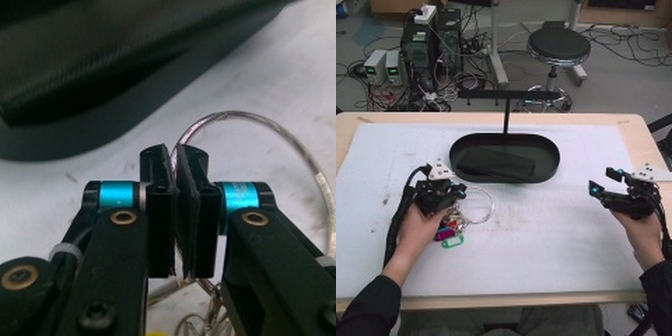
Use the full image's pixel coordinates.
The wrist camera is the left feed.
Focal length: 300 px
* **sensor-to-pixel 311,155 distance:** 16.9 cm
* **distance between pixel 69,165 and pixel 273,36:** 17.2 cm
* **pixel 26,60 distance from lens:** 15.8 cm
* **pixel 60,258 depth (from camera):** 6.5 cm
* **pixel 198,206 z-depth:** 8.1 cm
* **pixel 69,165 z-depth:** 16.1 cm
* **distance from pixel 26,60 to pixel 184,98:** 9.3 cm
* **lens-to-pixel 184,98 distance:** 19.0 cm
